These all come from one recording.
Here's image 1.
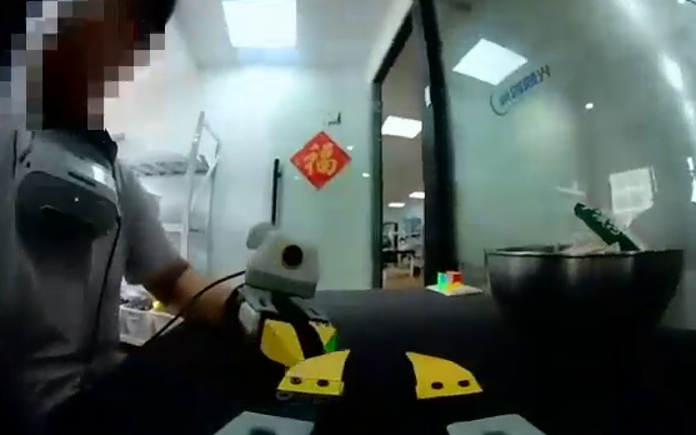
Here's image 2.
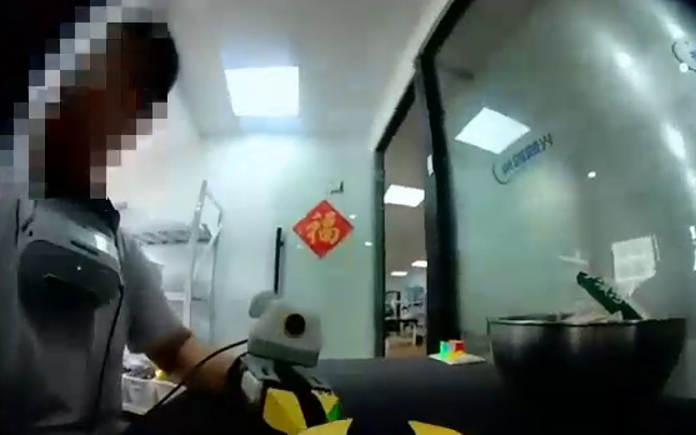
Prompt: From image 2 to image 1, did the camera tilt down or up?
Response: down

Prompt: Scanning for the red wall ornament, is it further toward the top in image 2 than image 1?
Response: no

